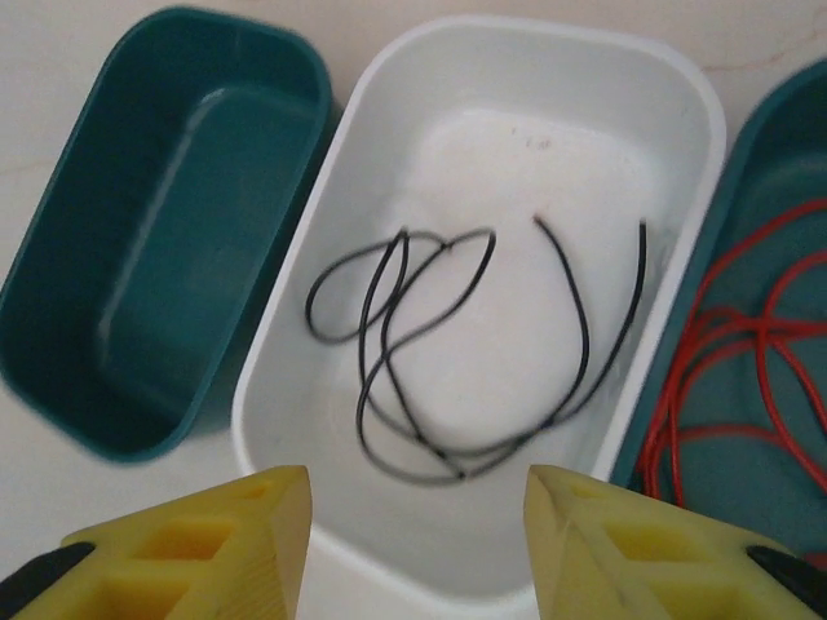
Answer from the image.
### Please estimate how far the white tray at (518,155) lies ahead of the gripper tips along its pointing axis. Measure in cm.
21.7

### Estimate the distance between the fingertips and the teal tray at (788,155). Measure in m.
0.240

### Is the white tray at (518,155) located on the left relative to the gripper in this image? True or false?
False

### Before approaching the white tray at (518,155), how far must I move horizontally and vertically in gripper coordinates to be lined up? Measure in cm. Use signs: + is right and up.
[5.5, 2.3]

